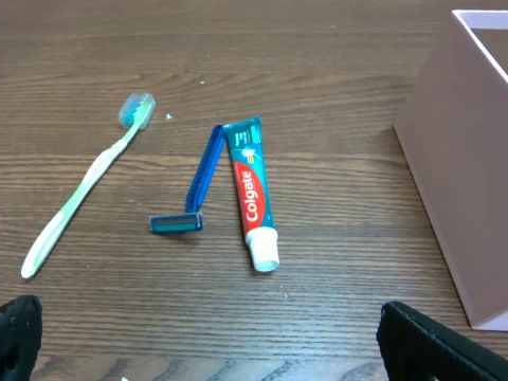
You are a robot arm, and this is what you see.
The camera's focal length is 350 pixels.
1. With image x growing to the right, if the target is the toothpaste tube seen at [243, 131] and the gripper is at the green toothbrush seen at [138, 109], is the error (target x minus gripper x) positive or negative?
positive
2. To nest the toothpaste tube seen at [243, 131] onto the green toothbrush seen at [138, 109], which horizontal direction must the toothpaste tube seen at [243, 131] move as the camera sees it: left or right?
left
